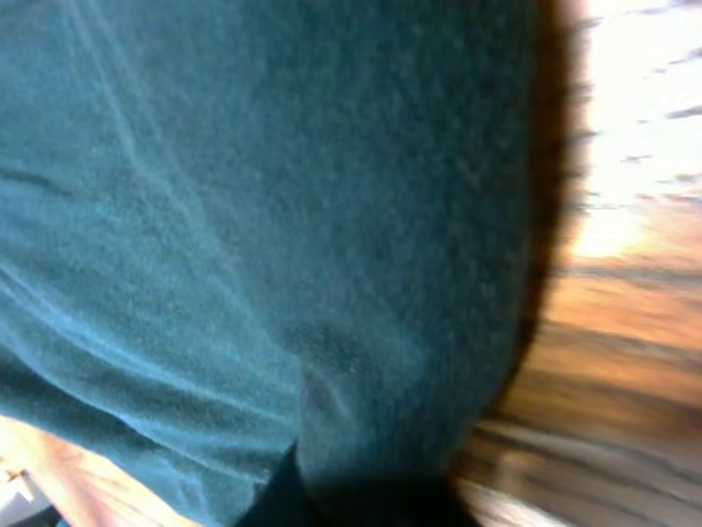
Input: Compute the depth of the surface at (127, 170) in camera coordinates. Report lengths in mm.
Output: 117 mm
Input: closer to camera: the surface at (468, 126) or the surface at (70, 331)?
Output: the surface at (468, 126)
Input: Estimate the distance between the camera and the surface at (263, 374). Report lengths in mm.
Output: 108 mm
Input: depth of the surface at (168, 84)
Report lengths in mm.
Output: 90 mm
